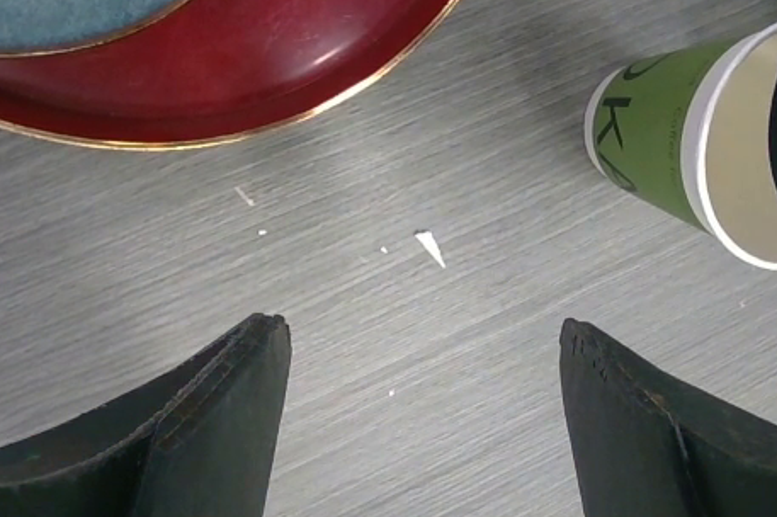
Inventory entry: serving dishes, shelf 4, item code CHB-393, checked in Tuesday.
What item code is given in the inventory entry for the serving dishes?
The item code for the serving dishes is CHB-393.
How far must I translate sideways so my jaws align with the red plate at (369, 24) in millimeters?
That's 23 mm to the left.
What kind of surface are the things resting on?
A grey, streaked tabletop
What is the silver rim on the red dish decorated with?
The rim of the red dish is gold-coloured rather than silver, and it looks like a plain band.
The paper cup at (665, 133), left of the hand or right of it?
Right, I think.
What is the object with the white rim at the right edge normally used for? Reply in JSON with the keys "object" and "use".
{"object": "paper cup", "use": "holding drinks"}
